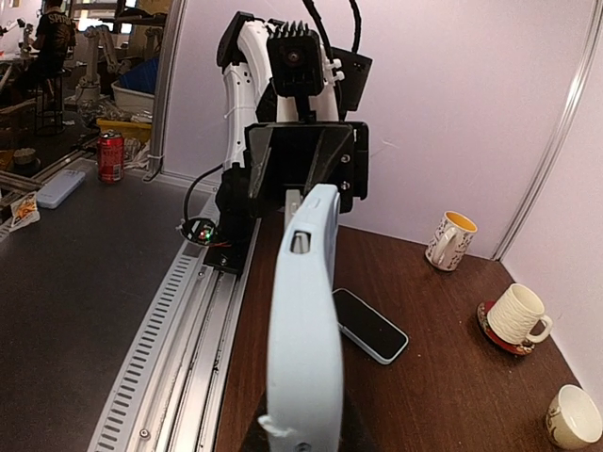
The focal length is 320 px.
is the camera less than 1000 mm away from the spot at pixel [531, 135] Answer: Yes.
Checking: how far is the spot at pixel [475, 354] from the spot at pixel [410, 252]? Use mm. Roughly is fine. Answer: About 305 mm.
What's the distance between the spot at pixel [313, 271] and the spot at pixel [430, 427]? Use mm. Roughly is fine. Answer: 416 mm or so.
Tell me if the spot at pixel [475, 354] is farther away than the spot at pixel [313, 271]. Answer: Yes.
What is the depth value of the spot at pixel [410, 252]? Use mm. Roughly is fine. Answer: 737 mm from the camera.
